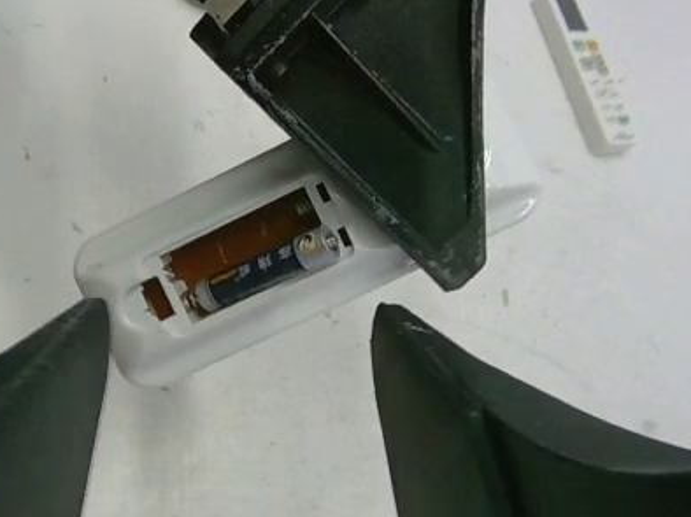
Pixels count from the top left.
(1) The battery within 100mm of the fingers' ends? (Y/N)
Solution: Y
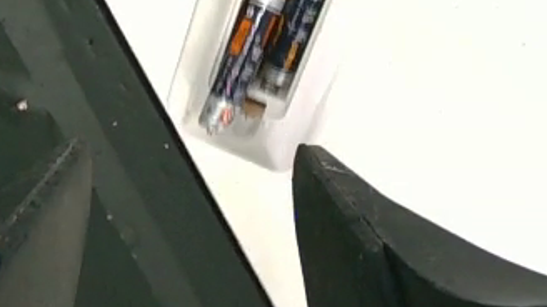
(2) The battery at column 247, row 45 within 20mm of the fingers' ends? (Y/N)
Solution: N
